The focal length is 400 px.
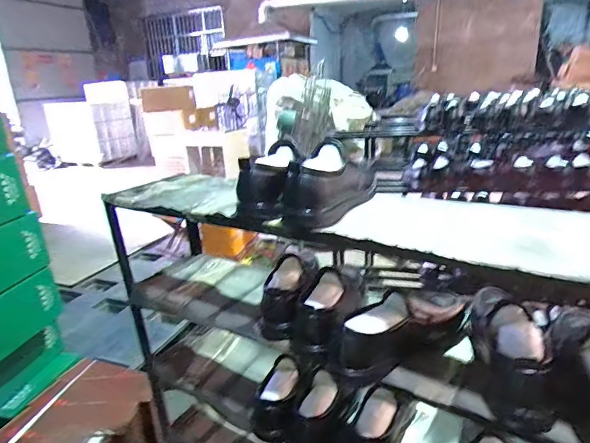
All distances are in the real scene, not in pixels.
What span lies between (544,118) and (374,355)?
1.40 metres

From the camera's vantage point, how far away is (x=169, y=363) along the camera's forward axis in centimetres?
101.8

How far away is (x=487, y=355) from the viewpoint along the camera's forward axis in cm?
59.5

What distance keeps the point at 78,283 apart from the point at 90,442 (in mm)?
1619

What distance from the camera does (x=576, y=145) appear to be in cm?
153.9

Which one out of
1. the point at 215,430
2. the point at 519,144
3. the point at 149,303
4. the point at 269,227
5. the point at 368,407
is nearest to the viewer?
the point at 269,227

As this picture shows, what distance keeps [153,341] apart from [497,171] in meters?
1.65

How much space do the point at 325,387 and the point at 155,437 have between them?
23.68 inches

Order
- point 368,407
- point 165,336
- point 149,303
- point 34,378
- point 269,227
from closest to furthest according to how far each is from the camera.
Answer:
1. point 269,227
2. point 368,407
3. point 149,303
4. point 34,378
5. point 165,336

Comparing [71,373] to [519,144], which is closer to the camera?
[71,373]

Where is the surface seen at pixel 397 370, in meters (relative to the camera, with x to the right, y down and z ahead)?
(0.161, 0.234, 0.621)

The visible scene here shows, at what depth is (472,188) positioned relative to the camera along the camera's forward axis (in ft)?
5.62

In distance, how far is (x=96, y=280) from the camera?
251.2cm

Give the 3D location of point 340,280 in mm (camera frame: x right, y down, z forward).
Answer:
(85, 111, 746)

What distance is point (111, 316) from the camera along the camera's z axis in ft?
7.10

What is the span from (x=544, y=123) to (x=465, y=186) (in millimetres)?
369

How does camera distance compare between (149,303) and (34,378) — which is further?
(34,378)

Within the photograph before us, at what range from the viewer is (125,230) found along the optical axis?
2.55 metres

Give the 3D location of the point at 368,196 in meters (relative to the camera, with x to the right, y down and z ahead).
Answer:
(0.131, -0.045, 0.709)

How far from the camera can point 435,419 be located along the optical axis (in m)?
0.80

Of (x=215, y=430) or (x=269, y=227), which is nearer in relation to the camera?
(x=269, y=227)

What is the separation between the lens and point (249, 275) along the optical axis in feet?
3.12

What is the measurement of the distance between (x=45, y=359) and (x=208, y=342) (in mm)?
855
